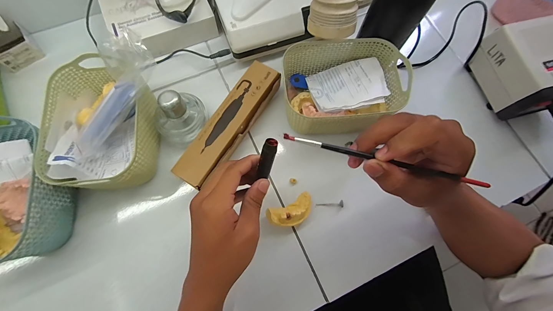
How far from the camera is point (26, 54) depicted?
399 mm

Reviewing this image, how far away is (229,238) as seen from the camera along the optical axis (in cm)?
22.9

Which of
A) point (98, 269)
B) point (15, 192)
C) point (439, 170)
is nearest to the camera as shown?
point (439, 170)

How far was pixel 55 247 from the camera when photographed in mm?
318

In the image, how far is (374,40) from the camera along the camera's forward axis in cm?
35.8

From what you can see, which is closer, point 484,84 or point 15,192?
point 15,192

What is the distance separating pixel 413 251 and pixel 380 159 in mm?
213

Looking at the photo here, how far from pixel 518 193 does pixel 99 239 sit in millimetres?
681

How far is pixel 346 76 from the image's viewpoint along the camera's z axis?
0.373 meters

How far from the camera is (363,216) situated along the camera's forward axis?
1.183 ft

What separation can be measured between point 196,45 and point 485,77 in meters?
0.493

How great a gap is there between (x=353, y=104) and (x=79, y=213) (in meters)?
0.426

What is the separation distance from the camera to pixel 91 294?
334 millimetres

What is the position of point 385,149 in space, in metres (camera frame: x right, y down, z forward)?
(0.088, -0.005, 0.198)

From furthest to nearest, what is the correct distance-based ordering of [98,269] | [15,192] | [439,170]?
[98,269], [15,192], [439,170]

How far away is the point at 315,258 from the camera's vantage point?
35.2 cm

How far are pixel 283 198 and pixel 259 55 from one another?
9.41 inches

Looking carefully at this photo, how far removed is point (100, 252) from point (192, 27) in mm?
378

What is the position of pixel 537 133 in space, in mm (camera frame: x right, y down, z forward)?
(435, -37, 411)

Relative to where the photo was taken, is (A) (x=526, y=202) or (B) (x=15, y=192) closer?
(B) (x=15, y=192)

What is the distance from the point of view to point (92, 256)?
0.353 meters

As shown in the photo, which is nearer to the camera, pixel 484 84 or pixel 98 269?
pixel 98 269

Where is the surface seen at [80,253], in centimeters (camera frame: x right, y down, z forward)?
(-28.4, 14.2, 35.6)
